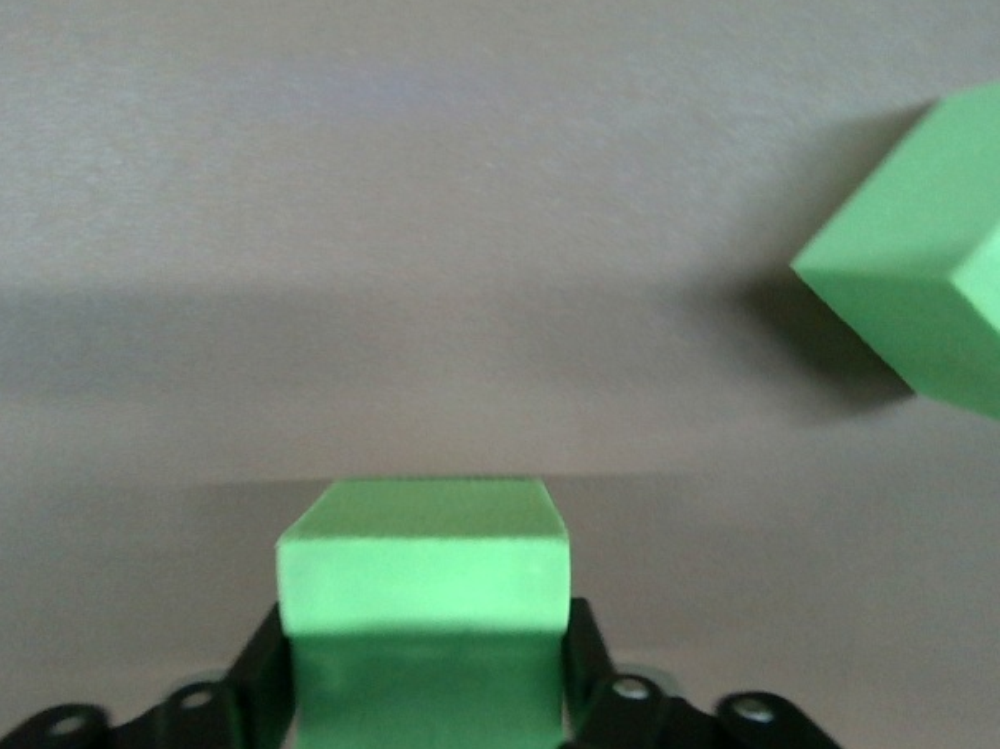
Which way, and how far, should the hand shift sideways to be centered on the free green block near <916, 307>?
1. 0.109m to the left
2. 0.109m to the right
2
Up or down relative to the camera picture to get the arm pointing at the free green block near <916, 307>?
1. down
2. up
2
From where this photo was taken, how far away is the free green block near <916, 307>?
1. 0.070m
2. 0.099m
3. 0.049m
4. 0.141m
4
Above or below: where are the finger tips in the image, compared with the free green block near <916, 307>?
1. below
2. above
1
